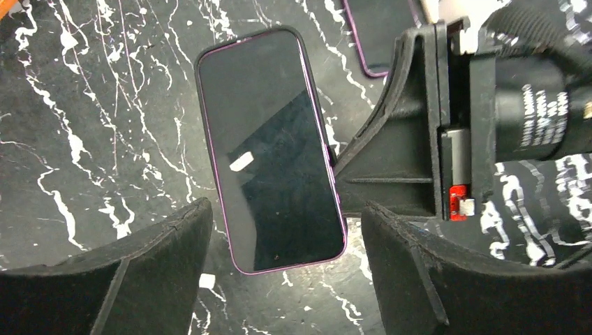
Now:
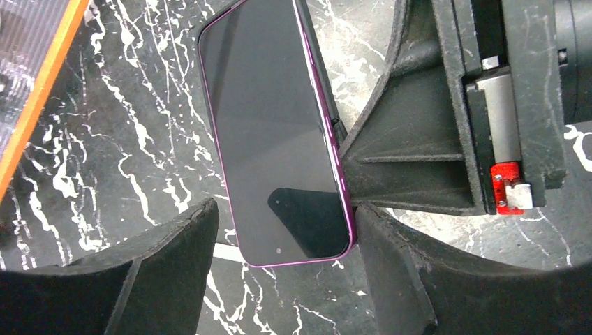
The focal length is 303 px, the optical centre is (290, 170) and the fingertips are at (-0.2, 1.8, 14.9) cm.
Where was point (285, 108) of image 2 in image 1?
[287, 134]
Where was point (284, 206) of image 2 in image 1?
[284, 217]
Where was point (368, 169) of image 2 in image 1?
[354, 188]
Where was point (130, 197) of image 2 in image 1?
[51, 217]
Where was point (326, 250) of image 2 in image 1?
[324, 252]
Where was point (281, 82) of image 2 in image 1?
[287, 115]
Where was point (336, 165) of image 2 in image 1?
[333, 183]
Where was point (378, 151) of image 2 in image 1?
[365, 174]
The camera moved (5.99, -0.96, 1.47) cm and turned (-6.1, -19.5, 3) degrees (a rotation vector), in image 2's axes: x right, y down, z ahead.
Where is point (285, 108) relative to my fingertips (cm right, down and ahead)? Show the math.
In image 1: (287, 134)
Lens distortion: small
Corrected for the turn = (287, 134) rotated by (6.1, 19.5, -3) degrees = (392, 95)
Shift in x = 392 - 285 = 107 px
Pixels from centre = 392 - 290 = 102 px
Depth = (focal length * move right - pixels from centre * move ahead) / shift = (303 * 5.99 - 102 * 1.47) / 107 = (1814.97 - 149.94) / 107 = 1665.03 / 107 = 15.6 cm
Right of the camera = (x - centre x) * depth / focal length = (285 - 290) * 15.6 / 303 = -0.3 cm
Down from the camera = (y - centre y) * depth / focal length = (108 - 170) * 15.6 / 303 = -3.2 cm
Offset = (right, down, depth) - fingertips = (-0.3, -3.2, 15.6) - (-0.2, 1.8, 14.9) = (-0.1, -5.0, 0.7) cm
Between the fingers? no
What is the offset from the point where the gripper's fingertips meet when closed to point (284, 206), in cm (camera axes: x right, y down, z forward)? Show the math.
In image 1: (284, 217)
Lens distortion: small
Corrected for the turn = (284, 217) rotated by (6.1, 19.5, -3) degrees = (392, 183)
Shift in x = 392 - 284 = 108 px
Pixels from centre = 392 - 290 = 102 px
Depth = (focal length * move right - pixels from centre * move ahead) / shift = (303 * 5.99 - 102 * 1.47) / 108 = (1814.97 - 149.94) / 108 = 1665.03 / 108 = 15.4 cm
Right of the camera = (x - centre x) * depth / focal length = (284 - 290) * 15.4 / 303 = -0.3 cm
Down from the camera = (y - centre y) * depth / focal length = (206 - 170) * 15.4 / 303 = 1.8 cm
Offset = (right, down, depth) - fingertips = (-0.3, 1.8, 15.4) - (-0.2, 1.8, 14.9) = (-0.1, 0.0, 0.5) cm
Between the fingers? yes
